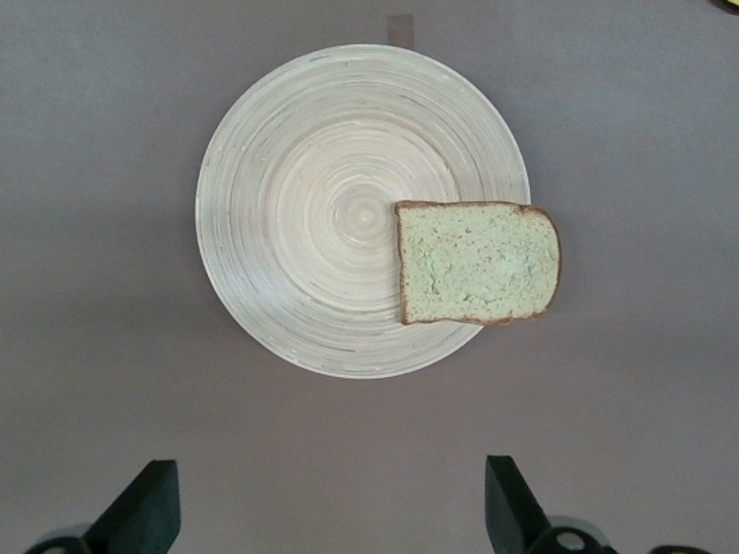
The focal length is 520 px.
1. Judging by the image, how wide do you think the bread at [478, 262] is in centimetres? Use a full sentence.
To fit around the bread at [478, 262], the fingers should spread 13.8 centimeters.
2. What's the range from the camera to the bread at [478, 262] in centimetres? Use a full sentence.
Along the camera's viewing axis, the bread at [478, 262] is 45.9 centimeters out.
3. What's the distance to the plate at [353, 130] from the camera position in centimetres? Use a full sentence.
From the viewpoint of this photo, the plate at [353, 130] is 46.8 centimeters away.
